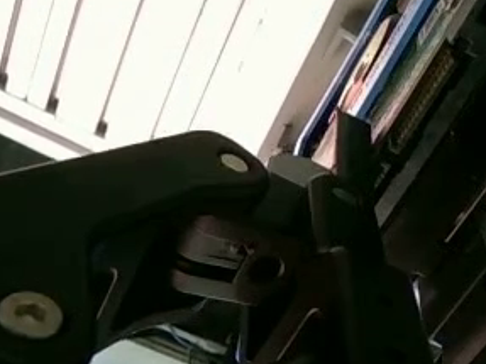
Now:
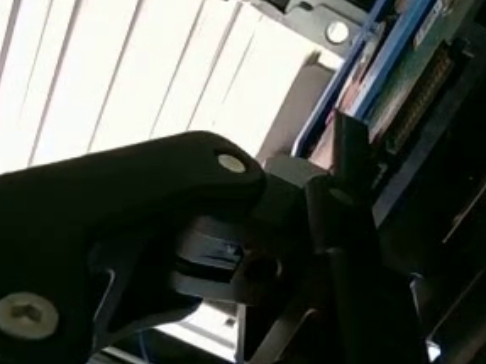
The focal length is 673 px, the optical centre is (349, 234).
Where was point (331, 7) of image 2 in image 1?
out of view
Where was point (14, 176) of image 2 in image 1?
on the gripper
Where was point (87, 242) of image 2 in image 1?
on the gripper
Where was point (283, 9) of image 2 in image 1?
out of view
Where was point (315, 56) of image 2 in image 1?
out of view
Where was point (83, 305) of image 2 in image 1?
on the gripper
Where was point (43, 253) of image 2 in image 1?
on the gripper
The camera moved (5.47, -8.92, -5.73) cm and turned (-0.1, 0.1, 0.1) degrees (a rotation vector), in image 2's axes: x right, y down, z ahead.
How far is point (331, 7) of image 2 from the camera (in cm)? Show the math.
In image 1: out of view, so can't triangulate
Depth by eye ≈ 28.5 cm
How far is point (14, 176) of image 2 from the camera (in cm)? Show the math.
In image 1: it moves with the camera, so can't triangulate
Depth by eye ≈ 8.6 cm
